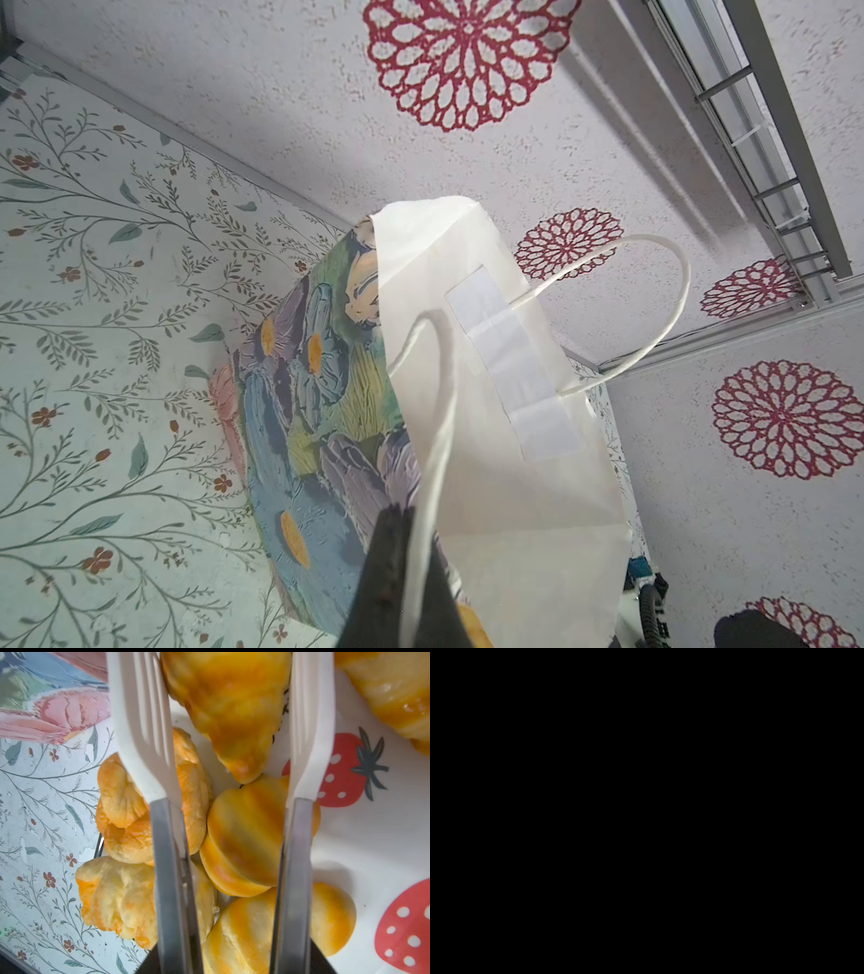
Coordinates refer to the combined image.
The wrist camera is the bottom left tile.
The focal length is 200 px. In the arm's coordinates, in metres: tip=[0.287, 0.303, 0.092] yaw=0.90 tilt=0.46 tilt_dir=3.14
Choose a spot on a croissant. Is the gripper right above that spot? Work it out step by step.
Croissant: at (227, 692)
Where the gripper would land: (250, 892)
Offset right in the picture ≈ -0.007 m
Offset up in the picture ≈ 0.104 m
Picture right, in the arm's axes = (cos(yaw), sin(yaw)) = (cos(0.90), sin(0.90)) = (0.622, 0.783)
Picture up, in the arm's axes = (-sin(yaw), cos(yaw)) = (-0.783, 0.622)
Move = offset right × picture right + offset up × picture up = -0.007 × (0.622, 0.783) + 0.104 × (-0.783, 0.622) = (-0.086, 0.059) m
Target = tip + move = (0.287, 0.303) + (-0.086, 0.059) = (0.201, 0.362) m
Distance to move = √((-0.086)² + 0.059²) = 0.104 m
Lined up (within 0.02 m)? 0.104 ≥ 0.02, so no
